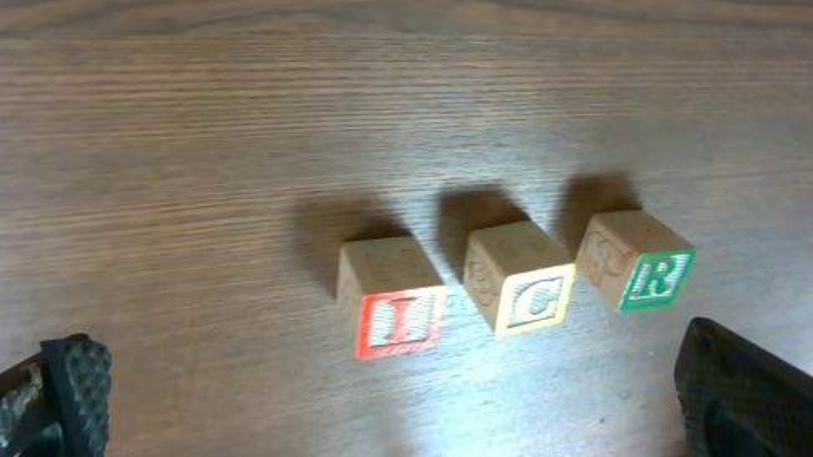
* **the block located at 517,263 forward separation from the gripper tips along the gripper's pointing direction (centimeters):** 9.4
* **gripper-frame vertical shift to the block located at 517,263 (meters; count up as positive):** -0.047
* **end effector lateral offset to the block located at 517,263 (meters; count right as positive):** 0.053
